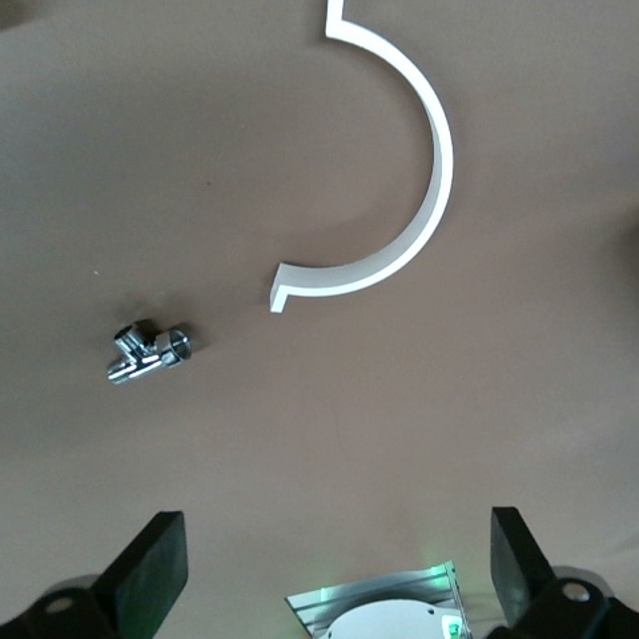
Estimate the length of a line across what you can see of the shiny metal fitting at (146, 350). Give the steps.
Real span ~ 3.4 cm
Edge pixels: (136, 322), (152, 368)
Span in pixels = sqrt((152 - 136)**2 + (368 - 322)**2) = 49 px
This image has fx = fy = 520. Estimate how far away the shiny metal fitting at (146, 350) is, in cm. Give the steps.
Depth = focal length * real span / span in pixels = 520 * 3.4 / 49 = 36.1 cm
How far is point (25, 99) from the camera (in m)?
0.276
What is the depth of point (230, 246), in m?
0.336
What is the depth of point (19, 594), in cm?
51.9
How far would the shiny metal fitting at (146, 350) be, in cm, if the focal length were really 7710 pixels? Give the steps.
Depth = focal length * real span / span in pixels = 7710 * 3.4 / 49 = 535.0 cm
